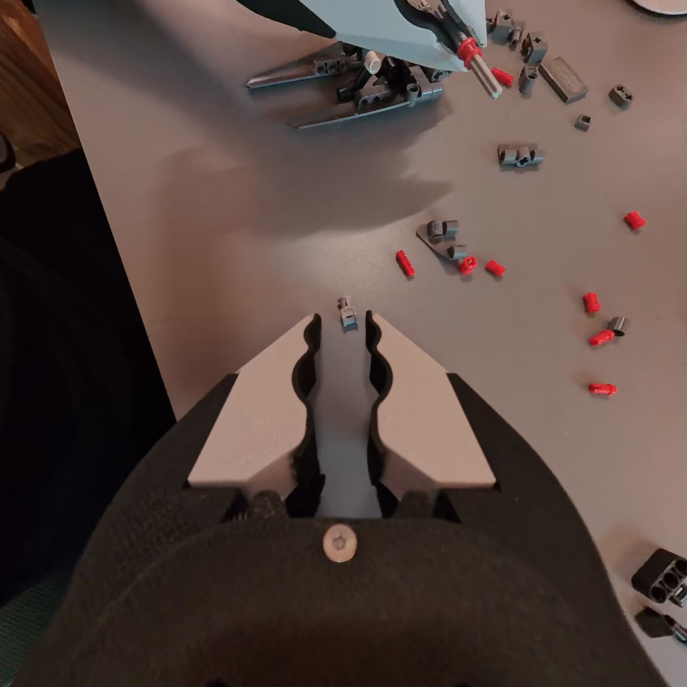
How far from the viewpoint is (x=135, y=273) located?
16.7cm

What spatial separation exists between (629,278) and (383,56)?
21.0 cm

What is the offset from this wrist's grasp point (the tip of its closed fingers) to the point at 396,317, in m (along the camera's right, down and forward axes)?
(0.029, 0.001, 0.006)

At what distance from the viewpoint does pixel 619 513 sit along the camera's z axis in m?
0.14

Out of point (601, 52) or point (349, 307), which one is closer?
point (349, 307)

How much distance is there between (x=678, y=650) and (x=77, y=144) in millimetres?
978

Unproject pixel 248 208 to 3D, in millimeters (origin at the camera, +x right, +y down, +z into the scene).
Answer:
(-57, -82, 175)

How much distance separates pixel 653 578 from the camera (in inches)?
4.86

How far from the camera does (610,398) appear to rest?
0.15 metres

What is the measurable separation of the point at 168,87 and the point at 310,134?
0.11m

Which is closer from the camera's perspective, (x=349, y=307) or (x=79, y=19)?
(x=349, y=307)

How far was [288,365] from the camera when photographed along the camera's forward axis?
9.7 cm

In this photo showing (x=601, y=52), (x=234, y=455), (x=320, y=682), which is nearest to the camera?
(x=320, y=682)

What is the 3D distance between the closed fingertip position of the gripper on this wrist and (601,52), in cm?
25.6

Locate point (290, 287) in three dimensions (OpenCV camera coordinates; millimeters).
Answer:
(-30, -32, 163)

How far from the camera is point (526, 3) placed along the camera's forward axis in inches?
8.15

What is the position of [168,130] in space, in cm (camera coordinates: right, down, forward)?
(-11.5, -14.0, 18.9)

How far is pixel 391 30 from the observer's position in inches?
4.85

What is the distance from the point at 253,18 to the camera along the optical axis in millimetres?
209

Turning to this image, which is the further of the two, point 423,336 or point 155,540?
point 423,336

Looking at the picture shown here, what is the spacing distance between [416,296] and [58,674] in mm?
162

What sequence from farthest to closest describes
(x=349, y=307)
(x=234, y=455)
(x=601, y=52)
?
1. (x=601, y=52)
2. (x=349, y=307)
3. (x=234, y=455)

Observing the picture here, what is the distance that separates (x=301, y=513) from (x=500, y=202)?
0.20 meters

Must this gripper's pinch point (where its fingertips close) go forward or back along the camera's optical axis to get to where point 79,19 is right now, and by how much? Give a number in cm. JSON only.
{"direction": "forward", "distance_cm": 5.8}

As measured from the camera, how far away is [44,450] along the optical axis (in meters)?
0.19

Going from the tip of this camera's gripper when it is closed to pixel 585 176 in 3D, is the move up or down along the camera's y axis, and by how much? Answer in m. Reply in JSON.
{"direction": "up", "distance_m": 0.086}

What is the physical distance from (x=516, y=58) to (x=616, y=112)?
7.4cm
